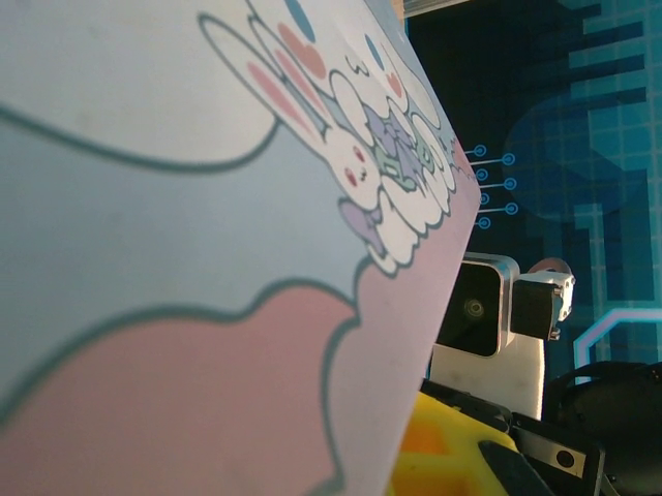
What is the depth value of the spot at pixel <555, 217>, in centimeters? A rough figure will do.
57
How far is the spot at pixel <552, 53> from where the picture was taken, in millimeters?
566
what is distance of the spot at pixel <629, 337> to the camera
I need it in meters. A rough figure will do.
0.54
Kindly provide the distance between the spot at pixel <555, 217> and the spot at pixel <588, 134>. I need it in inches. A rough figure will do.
5
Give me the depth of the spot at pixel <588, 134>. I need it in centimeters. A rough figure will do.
55
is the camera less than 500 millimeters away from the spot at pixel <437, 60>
No.
